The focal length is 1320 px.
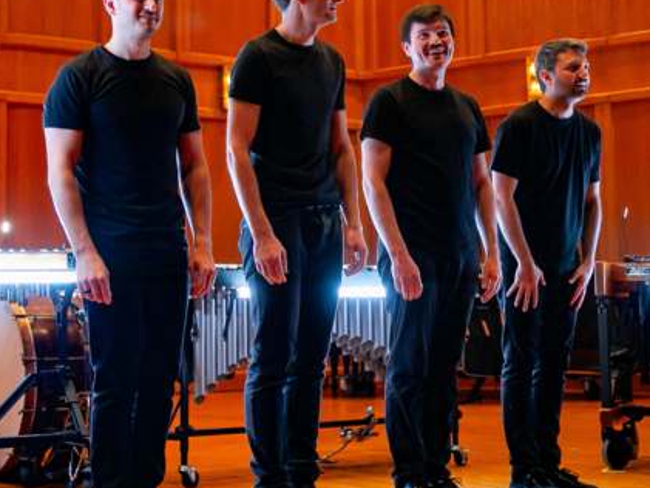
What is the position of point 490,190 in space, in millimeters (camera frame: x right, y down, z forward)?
(543, -176, 4369)

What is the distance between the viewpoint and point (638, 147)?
9.92m

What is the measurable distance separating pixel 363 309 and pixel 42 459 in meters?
1.45

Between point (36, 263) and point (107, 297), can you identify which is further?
point (36, 263)

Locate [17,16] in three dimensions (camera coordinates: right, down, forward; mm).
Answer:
(-2258, -1673, 9625)

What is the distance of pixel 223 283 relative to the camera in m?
5.35

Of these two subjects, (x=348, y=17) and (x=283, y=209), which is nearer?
(x=283, y=209)

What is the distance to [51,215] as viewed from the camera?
973 centimetres

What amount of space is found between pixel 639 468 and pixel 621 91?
487cm

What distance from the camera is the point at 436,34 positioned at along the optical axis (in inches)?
165

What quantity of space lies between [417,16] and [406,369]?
44.3 inches

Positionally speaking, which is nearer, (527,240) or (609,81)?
(527,240)

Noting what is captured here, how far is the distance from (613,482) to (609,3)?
5.70 m

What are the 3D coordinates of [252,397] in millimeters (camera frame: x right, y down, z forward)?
(-210, 443, 3837)

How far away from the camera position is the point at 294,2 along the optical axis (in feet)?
12.7

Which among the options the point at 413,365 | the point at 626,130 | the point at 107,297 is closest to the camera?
the point at 107,297

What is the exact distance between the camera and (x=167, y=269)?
11.6 feet

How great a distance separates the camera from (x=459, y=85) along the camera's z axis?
35.1 ft

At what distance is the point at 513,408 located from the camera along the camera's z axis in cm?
456

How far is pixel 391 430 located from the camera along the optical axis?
4224mm

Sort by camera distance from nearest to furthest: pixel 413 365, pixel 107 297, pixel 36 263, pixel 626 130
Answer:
pixel 107 297 → pixel 413 365 → pixel 36 263 → pixel 626 130

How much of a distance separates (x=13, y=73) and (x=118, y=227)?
6416mm

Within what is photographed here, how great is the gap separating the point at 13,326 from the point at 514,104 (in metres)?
5.84
